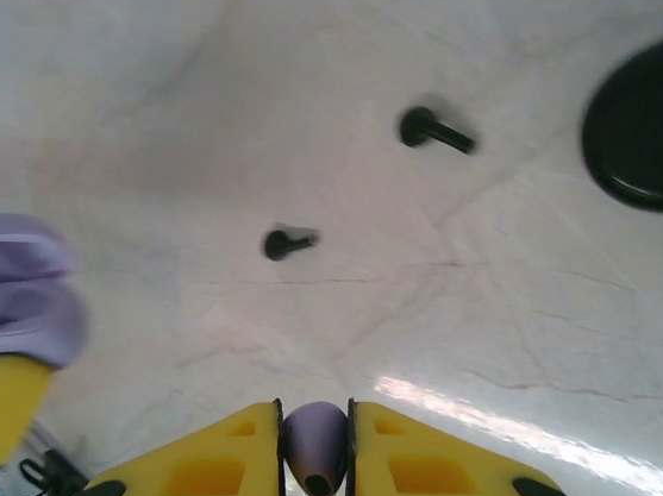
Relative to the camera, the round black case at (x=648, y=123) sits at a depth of 135 mm.
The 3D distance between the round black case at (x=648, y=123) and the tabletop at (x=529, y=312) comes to 75 mm.
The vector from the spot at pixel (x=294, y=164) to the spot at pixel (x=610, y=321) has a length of 155 mm.
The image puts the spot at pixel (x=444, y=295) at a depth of 200 mm.
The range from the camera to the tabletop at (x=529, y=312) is 179 mm.
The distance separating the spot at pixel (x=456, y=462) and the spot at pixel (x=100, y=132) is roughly 382 mm.
